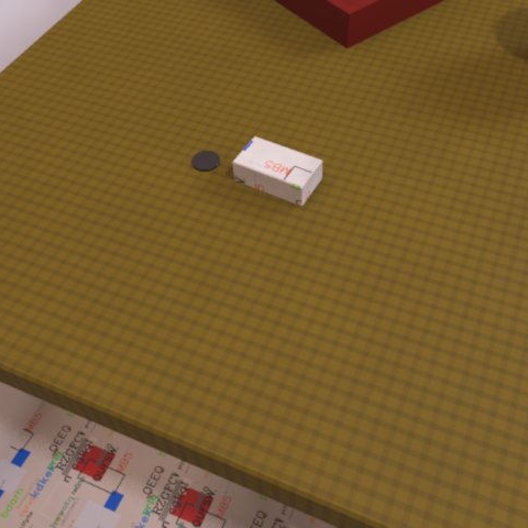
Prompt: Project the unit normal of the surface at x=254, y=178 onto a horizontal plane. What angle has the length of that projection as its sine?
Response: 90°

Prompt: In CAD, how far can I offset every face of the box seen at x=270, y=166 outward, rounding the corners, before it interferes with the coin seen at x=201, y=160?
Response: 2 cm

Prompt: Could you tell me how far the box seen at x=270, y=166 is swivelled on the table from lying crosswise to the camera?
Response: 30°

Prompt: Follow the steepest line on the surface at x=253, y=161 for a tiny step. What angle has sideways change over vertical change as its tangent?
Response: 89°

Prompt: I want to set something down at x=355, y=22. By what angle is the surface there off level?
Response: 90°

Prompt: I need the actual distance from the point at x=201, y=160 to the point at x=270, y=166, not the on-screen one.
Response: 6 cm

